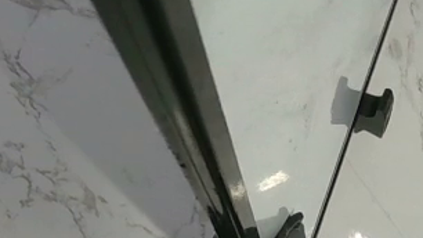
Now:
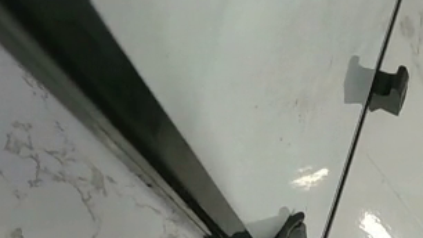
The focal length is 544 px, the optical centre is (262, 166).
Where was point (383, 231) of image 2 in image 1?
out of view
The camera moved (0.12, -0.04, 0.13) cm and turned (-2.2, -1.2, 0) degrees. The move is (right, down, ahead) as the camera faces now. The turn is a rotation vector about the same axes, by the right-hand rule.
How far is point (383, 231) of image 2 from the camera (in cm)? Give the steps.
Match in image 1: out of view, so can't triangulate
Depth ≈ 30.4 cm
